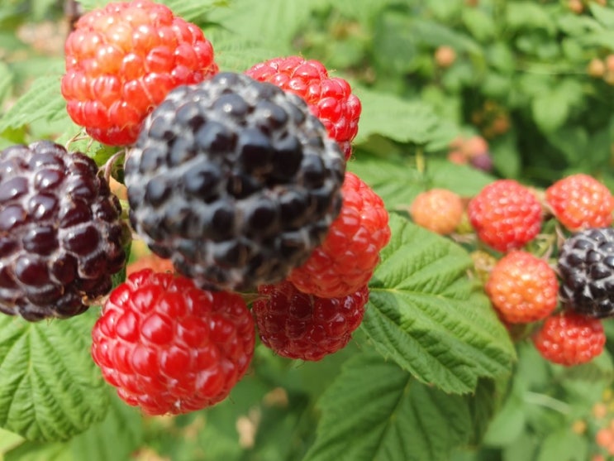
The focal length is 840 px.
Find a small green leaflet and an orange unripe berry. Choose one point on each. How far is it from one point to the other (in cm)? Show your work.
Small green leaflet: pixel (434, 312), depth ≈ 12.8 cm
Orange unripe berry: pixel (437, 210), depth ≈ 15.2 cm
Offset across the image ≈ 1.7 cm
Depth offset = 15.2 - 12.8 = 2.4 cm
Total distance = sqrt(offset across the image^2 + depth offset^2) = sqrt(1.7^2 + 2.4^2) = 2.9 cm
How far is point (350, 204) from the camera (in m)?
0.096
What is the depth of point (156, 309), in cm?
9.4
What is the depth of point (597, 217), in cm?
14.0
